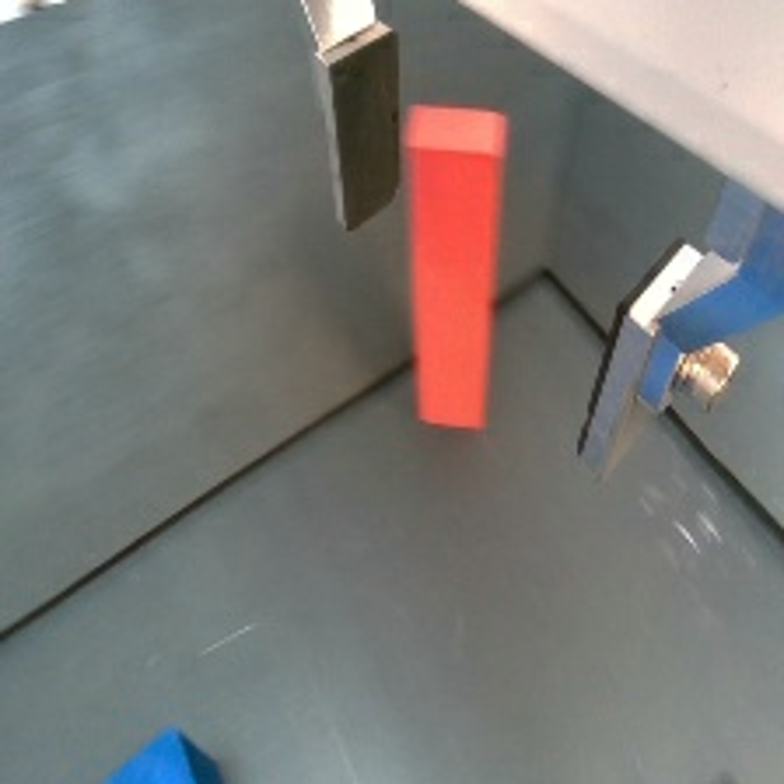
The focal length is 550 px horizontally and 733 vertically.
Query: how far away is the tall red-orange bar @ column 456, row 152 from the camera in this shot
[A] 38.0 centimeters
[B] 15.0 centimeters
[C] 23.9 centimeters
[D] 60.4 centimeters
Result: C
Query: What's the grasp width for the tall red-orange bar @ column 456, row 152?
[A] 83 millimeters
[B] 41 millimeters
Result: B
